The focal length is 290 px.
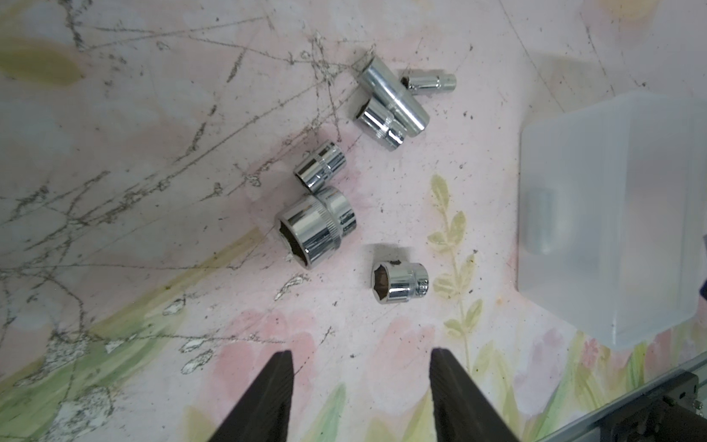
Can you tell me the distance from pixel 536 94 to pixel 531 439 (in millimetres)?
287

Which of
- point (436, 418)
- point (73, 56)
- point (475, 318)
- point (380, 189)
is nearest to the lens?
point (436, 418)

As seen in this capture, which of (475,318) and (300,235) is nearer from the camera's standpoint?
(300,235)

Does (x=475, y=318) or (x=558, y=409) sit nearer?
(x=475, y=318)

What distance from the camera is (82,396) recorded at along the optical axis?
137mm

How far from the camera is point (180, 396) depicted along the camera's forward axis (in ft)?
0.501

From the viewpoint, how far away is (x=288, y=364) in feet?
0.308

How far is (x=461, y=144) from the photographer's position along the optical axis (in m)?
0.201

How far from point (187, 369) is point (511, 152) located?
9.91 inches

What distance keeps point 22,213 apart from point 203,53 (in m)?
0.098

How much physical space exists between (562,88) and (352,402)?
11.13 inches

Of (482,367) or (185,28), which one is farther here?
(482,367)

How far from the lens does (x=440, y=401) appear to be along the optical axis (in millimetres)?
90

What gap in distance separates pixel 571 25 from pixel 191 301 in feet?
1.111

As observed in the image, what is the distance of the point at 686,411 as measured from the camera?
32.0cm

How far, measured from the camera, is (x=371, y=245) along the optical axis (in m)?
0.184

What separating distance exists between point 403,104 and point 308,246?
0.094 meters

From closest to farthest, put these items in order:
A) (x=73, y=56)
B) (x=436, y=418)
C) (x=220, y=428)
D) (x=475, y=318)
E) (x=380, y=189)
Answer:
1. (x=220, y=428)
2. (x=436, y=418)
3. (x=73, y=56)
4. (x=380, y=189)
5. (x=475, y=318)

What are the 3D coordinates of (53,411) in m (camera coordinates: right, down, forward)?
(-0.132, 0.079, 0.134)

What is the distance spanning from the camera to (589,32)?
239 millimetres

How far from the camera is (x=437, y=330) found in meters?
0.212

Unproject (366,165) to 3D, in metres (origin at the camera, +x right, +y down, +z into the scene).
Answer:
(0.008, -0.032, 0.175)

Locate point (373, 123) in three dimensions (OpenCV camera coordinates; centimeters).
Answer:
(1.1, -5.1, 15.7)
